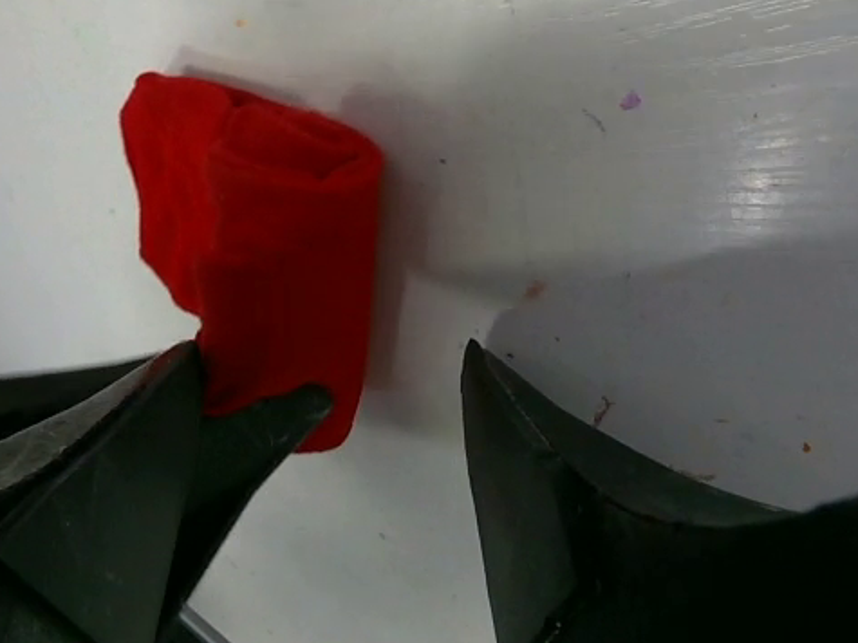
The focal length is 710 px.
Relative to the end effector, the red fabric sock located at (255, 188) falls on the left.
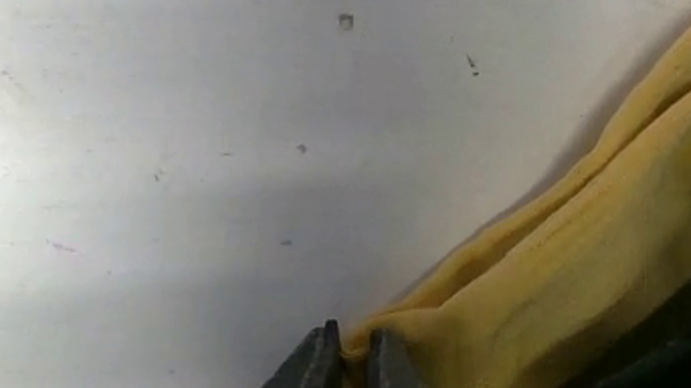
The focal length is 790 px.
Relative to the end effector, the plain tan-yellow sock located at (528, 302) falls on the right.
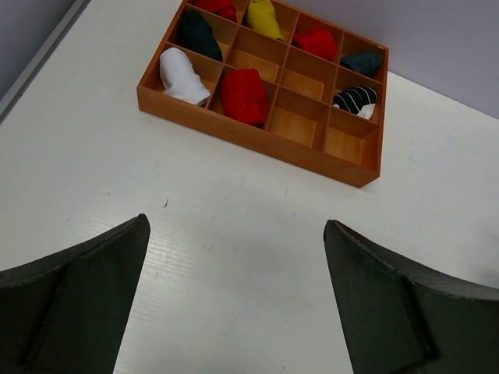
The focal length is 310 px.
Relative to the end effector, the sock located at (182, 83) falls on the left.
